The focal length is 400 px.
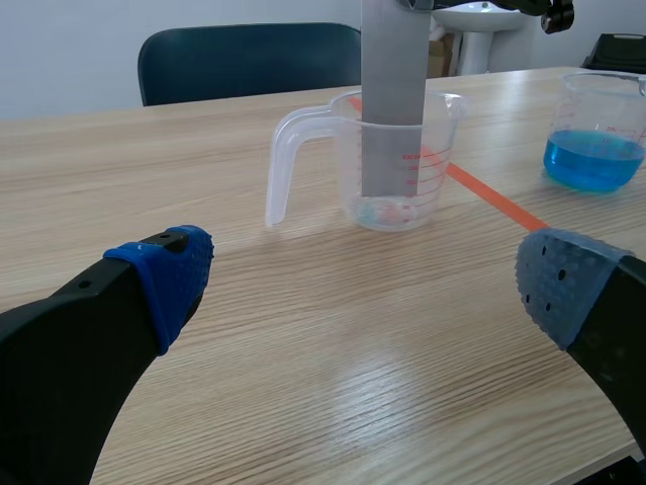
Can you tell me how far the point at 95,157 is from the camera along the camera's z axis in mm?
423

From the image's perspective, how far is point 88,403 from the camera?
0.232ft

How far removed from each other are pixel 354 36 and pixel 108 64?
940 mm

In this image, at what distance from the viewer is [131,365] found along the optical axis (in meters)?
0.084

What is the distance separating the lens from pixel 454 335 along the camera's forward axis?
21.8 centimetres

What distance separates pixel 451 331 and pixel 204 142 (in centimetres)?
35.8

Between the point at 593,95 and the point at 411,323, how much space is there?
258 millimetres

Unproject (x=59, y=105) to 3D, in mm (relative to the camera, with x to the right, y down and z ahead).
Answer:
(-841, -436, 1271)

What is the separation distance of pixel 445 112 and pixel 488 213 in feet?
0.306

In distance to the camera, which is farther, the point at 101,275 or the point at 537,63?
the point at 537,63

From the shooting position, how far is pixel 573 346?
9.0cm

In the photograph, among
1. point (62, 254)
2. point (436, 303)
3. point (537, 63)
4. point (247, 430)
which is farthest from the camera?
point (537, 63)

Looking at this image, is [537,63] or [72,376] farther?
[537,63]

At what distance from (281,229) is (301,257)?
4.0 centimetres

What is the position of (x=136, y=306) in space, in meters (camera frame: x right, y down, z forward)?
(-0.040, 0.014, 0.086)

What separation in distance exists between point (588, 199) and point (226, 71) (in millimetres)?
544

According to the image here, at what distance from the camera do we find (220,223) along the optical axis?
0.314m

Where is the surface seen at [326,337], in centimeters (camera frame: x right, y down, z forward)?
(0.2, 5.2, 21.6)

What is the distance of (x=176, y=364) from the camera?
20.1cm

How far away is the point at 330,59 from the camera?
2.256 ft

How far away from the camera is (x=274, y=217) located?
12.09 inches

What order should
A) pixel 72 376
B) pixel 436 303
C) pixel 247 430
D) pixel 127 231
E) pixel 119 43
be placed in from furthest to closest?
pixel 119 43, pixel 127 231, pixel 436 303, pixel 247 430, pixel 72 376

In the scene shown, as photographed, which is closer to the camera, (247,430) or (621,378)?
(621,378)
